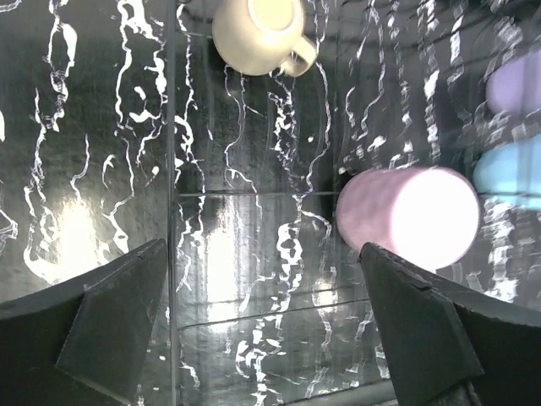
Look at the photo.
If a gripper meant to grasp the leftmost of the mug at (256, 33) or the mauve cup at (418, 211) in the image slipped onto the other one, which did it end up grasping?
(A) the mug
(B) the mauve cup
B
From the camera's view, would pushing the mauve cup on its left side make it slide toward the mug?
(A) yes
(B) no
B
